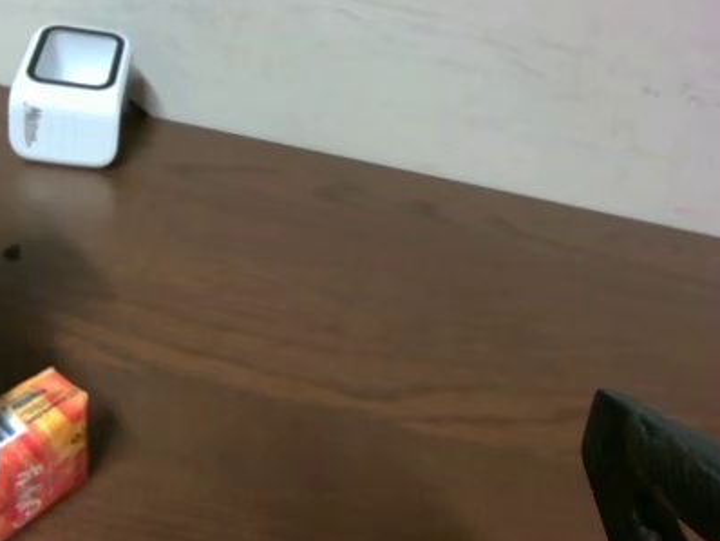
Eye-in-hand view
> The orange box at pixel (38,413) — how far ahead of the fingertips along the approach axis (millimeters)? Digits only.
99
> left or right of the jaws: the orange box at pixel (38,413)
left
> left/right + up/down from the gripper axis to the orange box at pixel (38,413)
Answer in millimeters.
left 91, down 82
